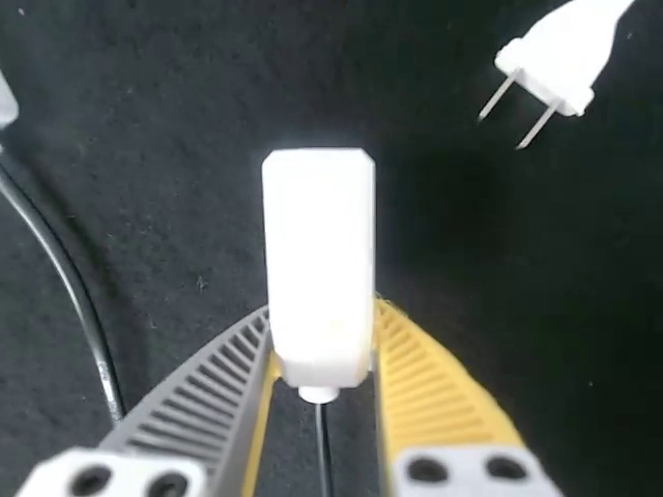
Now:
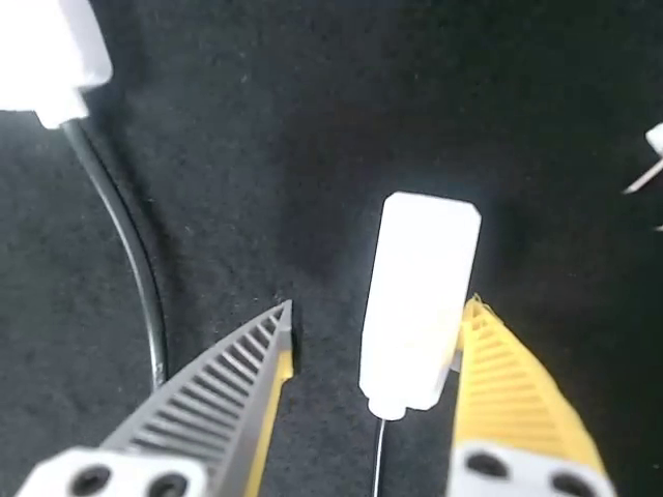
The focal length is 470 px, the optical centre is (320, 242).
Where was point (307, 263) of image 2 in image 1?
[220, 247]
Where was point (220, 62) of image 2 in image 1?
[106, 81]
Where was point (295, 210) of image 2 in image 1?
[199, 200]
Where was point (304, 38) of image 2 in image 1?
[171, 44]
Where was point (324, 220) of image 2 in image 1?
[226, 203]
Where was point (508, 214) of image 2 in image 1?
[387, 165]
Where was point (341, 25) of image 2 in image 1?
[200, 26]
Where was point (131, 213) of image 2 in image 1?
[59, 232]
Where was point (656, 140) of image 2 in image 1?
[504, 65]
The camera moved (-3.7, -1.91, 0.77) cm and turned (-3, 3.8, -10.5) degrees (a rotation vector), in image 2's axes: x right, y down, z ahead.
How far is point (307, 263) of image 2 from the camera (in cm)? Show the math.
In image 1: (220, 247)
Lens distortion: small
Without the rotation = (220, 247) rotated by (3, -3.8, 10.5) degrees = (190, 201)
Disparity in x = 190 − 307 = -117 px
Pixels from centre = 190 − 320 = -130 px
Depth = (focal length × move right − pixels from centre × move ahead) ÷ disparity = (470 × (-3.7) − (-130) × 0.77) ÷ (-117) = (-1739 − (-100.1)) ÷ (-117) = -1638.9 ÷ (-117) = 14.0 cm
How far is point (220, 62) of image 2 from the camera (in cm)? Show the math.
In image 1: (106, 81)
Lens distortion: small
Without the rotation = (106, 81) rotated by (3, -3.8, 10.5) degrees = (100, 6)
Disparity in x = 100 − 220 = -120 px
Pixels from centre = 100 − 320 = -220 px
Depth = (focal length × move right − pixels from centre × move ahead) ÷ disparity = (470 × (-3.7) − (-220) × 0.77) ÷ (-120) = (-1739 − (-169.4)) ÷ (-120) = -1569.6 ÷ (-120) = 13.1 cm
